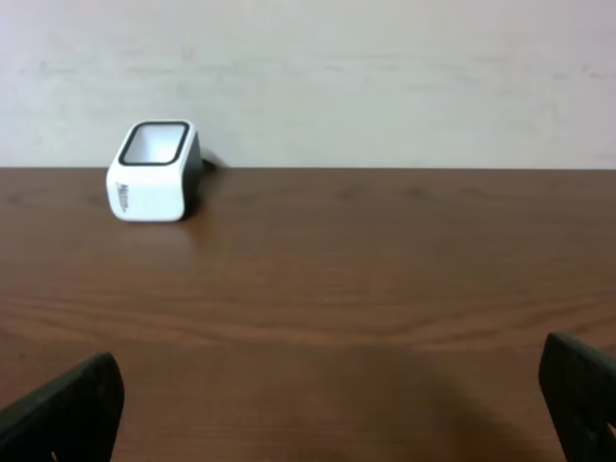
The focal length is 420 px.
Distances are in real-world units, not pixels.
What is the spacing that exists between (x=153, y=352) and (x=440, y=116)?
0.45 m

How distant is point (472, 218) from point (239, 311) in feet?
0.94

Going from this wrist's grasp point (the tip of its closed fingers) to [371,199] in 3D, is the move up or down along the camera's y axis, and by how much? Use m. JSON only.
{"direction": "up", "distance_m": 0.074}

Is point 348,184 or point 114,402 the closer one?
point 114,402

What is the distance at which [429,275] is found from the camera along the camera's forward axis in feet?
1.27

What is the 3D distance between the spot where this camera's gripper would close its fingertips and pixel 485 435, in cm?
21.0

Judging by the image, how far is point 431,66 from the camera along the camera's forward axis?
1.709 ft

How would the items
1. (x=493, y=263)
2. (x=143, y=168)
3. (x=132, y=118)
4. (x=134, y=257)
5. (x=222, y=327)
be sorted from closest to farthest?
(x=222, y=327) → (x=493, y=263) → (x=134, y=257) → (x=143, y=168) → (x=132, y=118)

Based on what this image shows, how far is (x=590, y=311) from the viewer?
0.34 meters

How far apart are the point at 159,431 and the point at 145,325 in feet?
0.34

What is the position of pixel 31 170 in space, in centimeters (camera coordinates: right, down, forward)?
(-41.5, -9.2, 63.2)

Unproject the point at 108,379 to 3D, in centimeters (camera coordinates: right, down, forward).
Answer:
(-4.4, 3.3, 9.3)

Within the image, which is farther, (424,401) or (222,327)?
(222,327)

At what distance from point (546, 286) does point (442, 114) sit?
0.914 feet

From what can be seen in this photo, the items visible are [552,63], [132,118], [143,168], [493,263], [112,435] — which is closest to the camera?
[112,435]

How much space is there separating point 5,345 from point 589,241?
1.792 ft

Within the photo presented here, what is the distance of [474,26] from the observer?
19.41 inches

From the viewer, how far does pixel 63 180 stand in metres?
0.60

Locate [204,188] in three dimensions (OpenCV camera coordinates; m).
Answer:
(-0.137, -0.057, 0.559)

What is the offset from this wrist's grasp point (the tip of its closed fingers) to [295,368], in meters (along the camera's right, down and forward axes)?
(-0.011, 0.065, 0.206)

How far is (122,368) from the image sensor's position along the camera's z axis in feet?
1.01

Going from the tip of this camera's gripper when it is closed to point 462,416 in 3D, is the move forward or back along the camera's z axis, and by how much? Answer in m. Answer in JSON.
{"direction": "forward", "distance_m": 0.168}

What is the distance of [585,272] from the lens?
15.06 inches

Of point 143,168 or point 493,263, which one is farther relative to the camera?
point 143,168

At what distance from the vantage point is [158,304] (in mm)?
366

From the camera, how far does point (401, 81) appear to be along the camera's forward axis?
53.3 centimetres

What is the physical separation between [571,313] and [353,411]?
0.21m
